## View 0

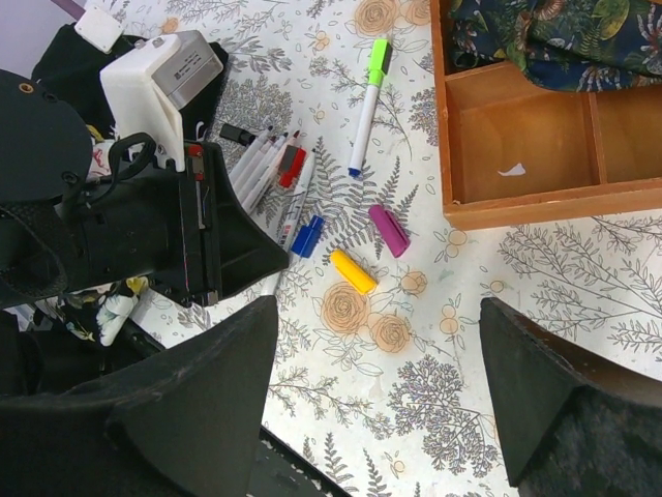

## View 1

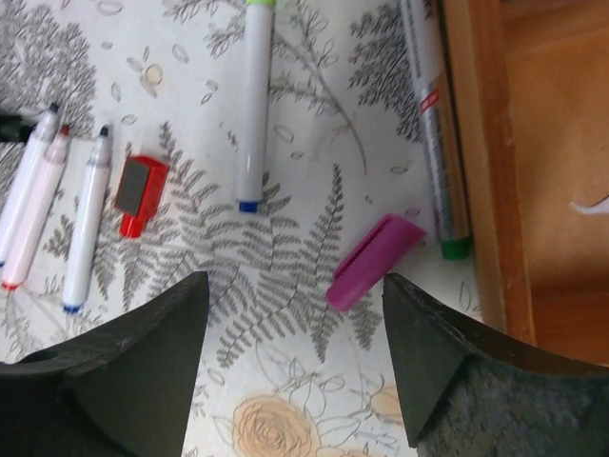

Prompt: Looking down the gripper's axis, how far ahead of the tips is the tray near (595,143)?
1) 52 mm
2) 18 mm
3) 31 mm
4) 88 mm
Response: 2)

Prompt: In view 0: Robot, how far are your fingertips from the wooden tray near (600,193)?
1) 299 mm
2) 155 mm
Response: 2)

